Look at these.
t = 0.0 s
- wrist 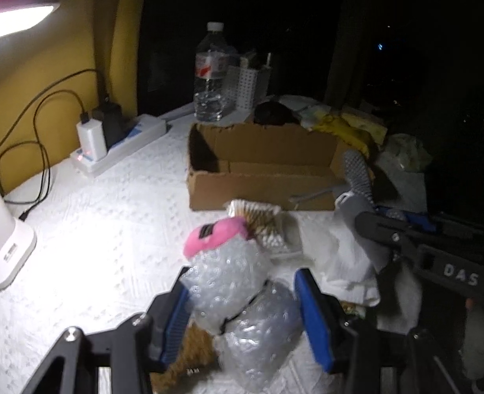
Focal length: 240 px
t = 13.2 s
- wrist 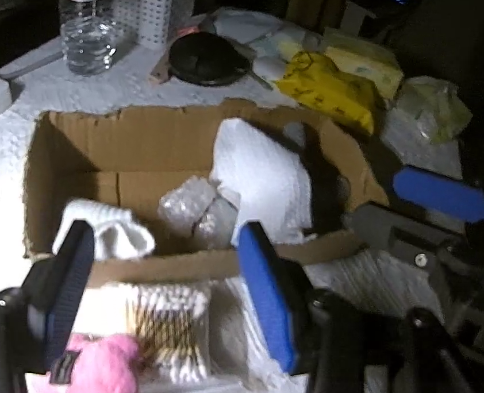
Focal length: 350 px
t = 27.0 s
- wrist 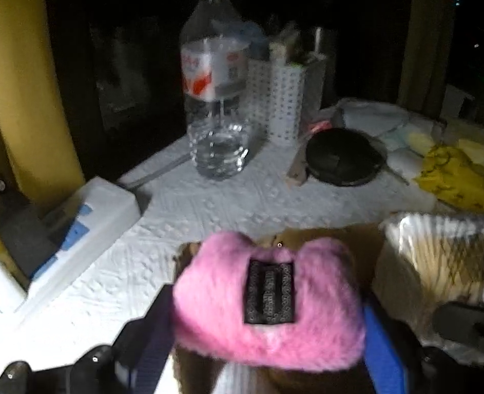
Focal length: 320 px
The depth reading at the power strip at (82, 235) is 264 mm.
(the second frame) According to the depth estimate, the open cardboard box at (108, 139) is 271 mm from the camera.
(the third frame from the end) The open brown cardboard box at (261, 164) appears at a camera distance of 414 mm.
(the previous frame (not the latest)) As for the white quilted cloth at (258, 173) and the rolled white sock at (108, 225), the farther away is the white quilted cloth.
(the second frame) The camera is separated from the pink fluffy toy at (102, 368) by 159 mm.
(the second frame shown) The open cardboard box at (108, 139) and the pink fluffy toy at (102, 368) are 184 mm apart.
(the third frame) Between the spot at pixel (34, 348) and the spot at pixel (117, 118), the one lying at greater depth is the spot at pixel (117, 118).
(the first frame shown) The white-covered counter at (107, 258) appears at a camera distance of 238 mm.
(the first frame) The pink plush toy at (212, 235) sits 232 mm from the camera.
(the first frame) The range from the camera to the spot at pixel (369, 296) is 201 mm.
